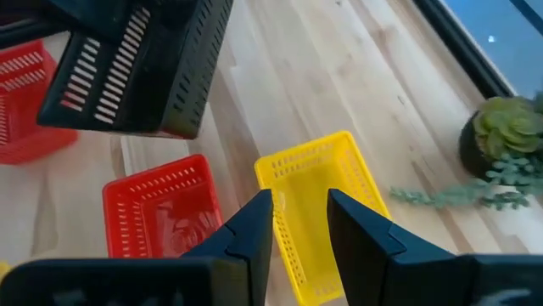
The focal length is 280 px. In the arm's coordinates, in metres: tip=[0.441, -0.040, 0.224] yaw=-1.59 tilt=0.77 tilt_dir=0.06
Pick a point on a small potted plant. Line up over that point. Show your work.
Small potted plant: pixel (501, 144)
Spot straight below the gripper: (299, 248)
Error right in the image ≈ 0.212 m
Error up in the image ≈ 0.097 m
Image right, in the arm's axes = (cos(yaw), sin(yaw)) = (cos(-1.59), sin(-1.59)) = (-0.019, -1.000)
Image up, in the arm's axes = (-sin(yaw), cos(yaw)) = (1.000, -0.019)
Move = error right × image right + error up × image up = 0.212 × (-0.019, -1.000) + 0.097 × (1.000, -0.019) = (0.093, -0.214) m
New position = tip + move = (0.441, -0.040) + (0.093, -0.214) = (0.534, -0.254) m
Distance to move = √(0.093² + (-0.214)²) = 0.233 m
Lined up already (within 0.02 m)? 0.233 ≥ 0.02, so no
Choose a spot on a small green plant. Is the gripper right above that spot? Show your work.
Small green plant: pixel (517, 172)
Spot straight below the gripper: (299, 248)
Error right in the image ≈ 0.224 m
Error up in the image ≈ 0.067 m
Image right, in the arm's axes = (cos(yaw), sin(yaw)) = (cos(-1.59), sin(-1.59)) = (-0.019, -1.000)
Image up, in the arm's axes = (-sin(yaw), cos(yaw)) = (1.000, -0.019)
Move = error right × image right + error up × image up = 0.224 × (-0.019, -1.000) + 0.067 × (1.000, -0.019) = (0.063, -0.225) m
New position = tip + move = (0.441, -0.040) + (0.063, -0.225) = (0.504, -0.265) m
Distance to move = √(0.063² + (-0.225)²) = 0.234 m
Lined up (within 0.02 m)? 0.234 ≥ 0.02, so no
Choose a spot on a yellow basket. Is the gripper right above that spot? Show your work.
Yellow basket: pixel (319, 166)
Spot straight below the gripper: (299, 248)
Error right in the image ≈ 0.028 m
Error up in the image ≈ 0.101 m
Image right, in the arm's axes = (cos(yaw), sin(yaw)) = (cos(-1.59), sin(-1.59)) = (-0.019, -1.000)
Image up, in the arm's axes = (-sin(yaw), cos(yaw)) = (1.000, -0.019)
Move = error right × image right + error up × image up = 0.028 × (-0.019, -1.000) + 0.101 × (1.000, -0.019) = (0.100, -0.030) m
New position = tip + move = (0.441, -0.040) + (0.100, -0.030) = (0.541, -0.070) m
Distance to move = √(0.100² + (-0.030)²) = 0.104 m
Lined up (within 0.02 m)? 0.104 ≥ 0.02, so no
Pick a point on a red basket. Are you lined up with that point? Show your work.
Red basket: pixel (30, 140)
Spot straight below the gripper: (299, 248)
Error right in the image ≈ -0.352 m
Error up in the image ≈ 0.130 m
Image right, in the arm's axes = (cos(yaw), sin(yaw)) = (cos(-1.59), sin(-1.59)) = (-0.019, -1.000)
Image up, in the arm's axes = (-sin(yaw), cos(yaw)) = (1.000, -0.019)
Move = error right × image right + error up × image up = -0.352 × (-0.019, -1.000) + 0.130 × (1.000, -0.019) = (0.137, 0.350) m
New position = tip + move = (0.441, -0.040) + (0.137, 0.350) = (0.578, 0.310) m
Distance to move = √(0.137² + 0.350²) = 0.376 m
Lined up (within 0.02 m)? 0.376 ≥ 0.02, so no
